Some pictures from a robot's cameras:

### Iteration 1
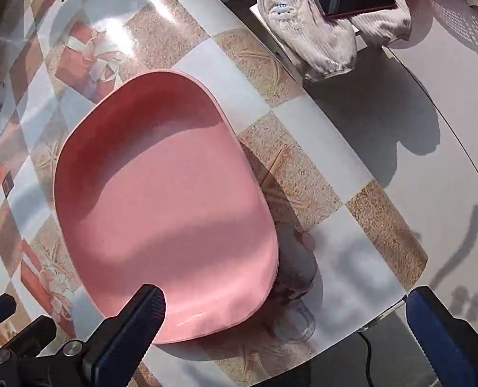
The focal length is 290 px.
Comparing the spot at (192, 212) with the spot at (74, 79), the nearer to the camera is the spot at (192, 212).
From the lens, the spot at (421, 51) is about 0.583 m away.
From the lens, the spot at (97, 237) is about 0.182 m away.
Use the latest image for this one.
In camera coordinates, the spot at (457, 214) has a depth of 0.583 m.
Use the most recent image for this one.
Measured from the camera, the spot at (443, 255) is 0.598 m away.

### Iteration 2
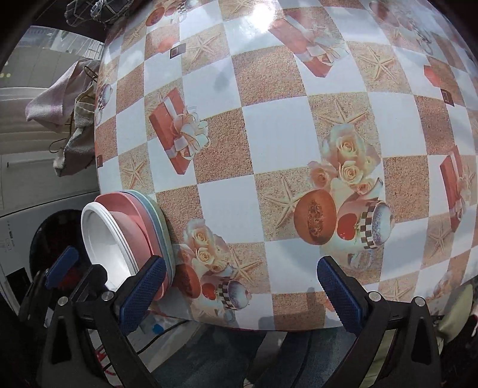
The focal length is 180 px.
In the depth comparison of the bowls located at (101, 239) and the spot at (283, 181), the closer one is the spot at (283, 181).
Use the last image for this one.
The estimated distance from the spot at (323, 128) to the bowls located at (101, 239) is 0.299 m.
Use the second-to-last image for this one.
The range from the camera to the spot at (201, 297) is 0.167 m.
